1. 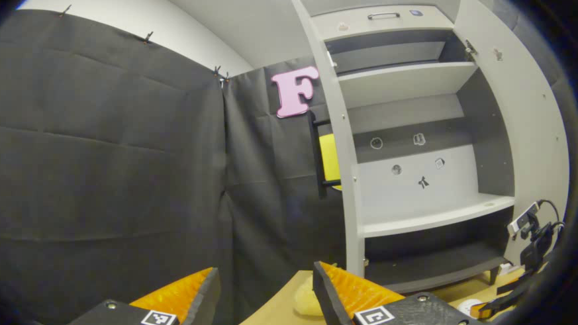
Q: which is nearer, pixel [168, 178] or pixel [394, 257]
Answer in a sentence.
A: Of pixel [168, 178] and pixel [394, 257], the lower depth value goes to pixel [394, 257].
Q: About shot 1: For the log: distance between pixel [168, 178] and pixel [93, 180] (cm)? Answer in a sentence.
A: The vector from pixel [168, 178] to pixel [93, 180] has a length of 36.2 cm.
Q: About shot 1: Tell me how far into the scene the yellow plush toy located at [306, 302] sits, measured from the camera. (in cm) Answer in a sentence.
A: The picture puts the yellow plush toy located at [306, 302] at a depth of 61.9 cm.
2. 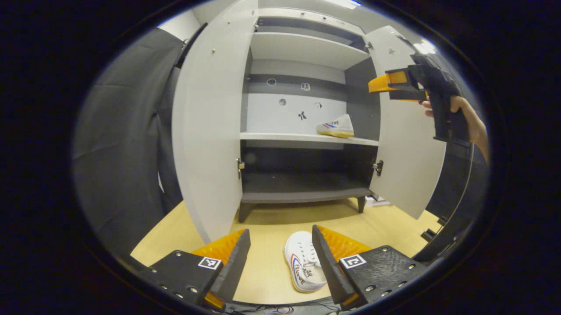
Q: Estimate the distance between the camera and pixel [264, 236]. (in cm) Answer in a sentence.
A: The range from the camera to pixel [264, 236] is 35.8 cm.
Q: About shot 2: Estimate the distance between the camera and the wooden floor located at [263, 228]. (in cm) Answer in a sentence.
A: From the lens, the wooden floor located at [263, 228] is about 39.5 cm away.
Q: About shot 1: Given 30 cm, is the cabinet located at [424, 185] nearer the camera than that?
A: no
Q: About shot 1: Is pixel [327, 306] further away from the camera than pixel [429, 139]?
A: no
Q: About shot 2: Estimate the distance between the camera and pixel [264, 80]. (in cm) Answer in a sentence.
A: Pixel [264, 80] sits 54.7 cm from the camera.
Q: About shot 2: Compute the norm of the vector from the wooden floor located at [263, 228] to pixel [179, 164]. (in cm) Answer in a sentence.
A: The 3D distance between the wooden floor located at [263, 228] and pixel [179, 164] comes to 36.3 cm.
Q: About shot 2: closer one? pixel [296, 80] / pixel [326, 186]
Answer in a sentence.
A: Pixel [296, 80] and pixel [326, 186] differ in depth, and the closer of them is pixel [326, 186].
